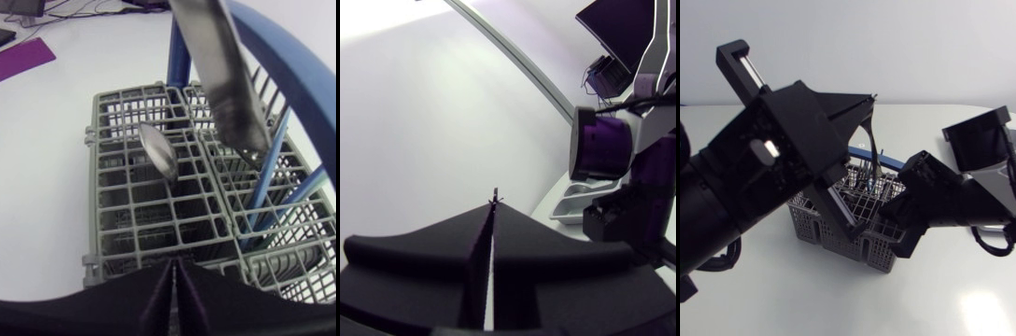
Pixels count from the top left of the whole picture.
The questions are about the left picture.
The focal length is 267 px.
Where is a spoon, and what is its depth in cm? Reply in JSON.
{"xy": [156, 150], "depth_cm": 13.0}
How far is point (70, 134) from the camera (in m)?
0.36
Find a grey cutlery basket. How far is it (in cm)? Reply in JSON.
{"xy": [96, 173], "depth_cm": 14.5}
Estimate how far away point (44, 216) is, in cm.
27.3
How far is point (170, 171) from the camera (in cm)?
13.3
